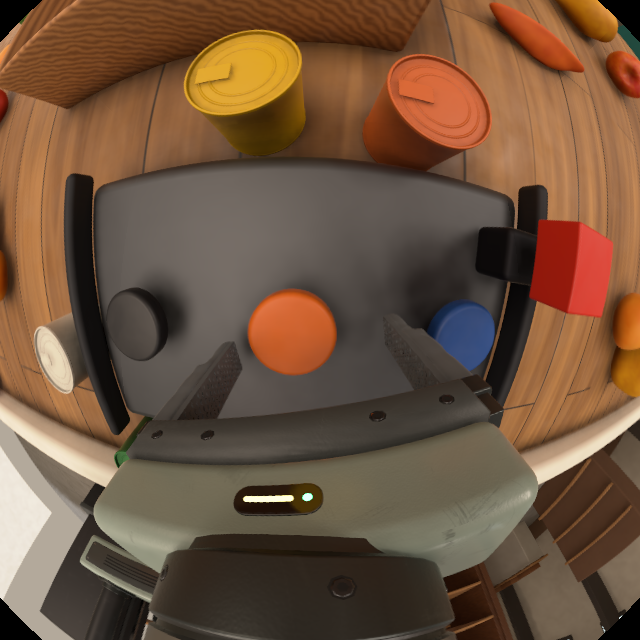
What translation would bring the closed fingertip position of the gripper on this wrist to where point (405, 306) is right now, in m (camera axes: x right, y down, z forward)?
(0.075, -0.028, 0.010)

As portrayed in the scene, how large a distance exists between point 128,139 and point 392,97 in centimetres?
27.1

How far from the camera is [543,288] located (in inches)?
4.23

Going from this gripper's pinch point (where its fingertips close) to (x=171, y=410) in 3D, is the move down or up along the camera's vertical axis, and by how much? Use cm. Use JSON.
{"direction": "down", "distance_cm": 2.4}

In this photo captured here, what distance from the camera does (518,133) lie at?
0.582 ft

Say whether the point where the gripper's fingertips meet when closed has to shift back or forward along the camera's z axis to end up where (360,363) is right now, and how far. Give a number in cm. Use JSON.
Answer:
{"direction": "forward", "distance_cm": 2.5}

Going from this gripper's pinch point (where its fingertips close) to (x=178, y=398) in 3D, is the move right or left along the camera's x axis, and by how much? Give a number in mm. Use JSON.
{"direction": "left", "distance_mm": 63}

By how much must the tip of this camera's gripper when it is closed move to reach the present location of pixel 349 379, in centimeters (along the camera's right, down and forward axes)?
(3.3, 3.4, 3.0)

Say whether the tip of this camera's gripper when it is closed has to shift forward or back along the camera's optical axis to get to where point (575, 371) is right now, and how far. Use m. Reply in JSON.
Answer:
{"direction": "forward", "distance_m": 0.101}

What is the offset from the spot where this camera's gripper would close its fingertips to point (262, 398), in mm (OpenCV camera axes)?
(-45, 54, 35)

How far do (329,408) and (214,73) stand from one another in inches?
7.80

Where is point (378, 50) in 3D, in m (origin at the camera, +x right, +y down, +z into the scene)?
(0.061, -0.280, 0.153)

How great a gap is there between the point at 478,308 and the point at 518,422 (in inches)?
12.32

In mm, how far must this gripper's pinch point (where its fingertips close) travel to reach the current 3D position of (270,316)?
39

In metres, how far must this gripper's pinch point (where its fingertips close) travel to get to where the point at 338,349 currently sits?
0.031

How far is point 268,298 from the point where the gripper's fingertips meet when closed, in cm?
4.7

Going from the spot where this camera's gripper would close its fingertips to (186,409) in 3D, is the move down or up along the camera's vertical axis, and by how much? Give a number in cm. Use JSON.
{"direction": "down", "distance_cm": 2.4}

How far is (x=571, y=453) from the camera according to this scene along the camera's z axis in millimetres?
280

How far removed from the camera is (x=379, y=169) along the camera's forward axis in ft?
0.534

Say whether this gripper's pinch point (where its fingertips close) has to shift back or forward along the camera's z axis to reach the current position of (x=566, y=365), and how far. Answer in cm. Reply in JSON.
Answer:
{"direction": "forward", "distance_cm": 9.5}
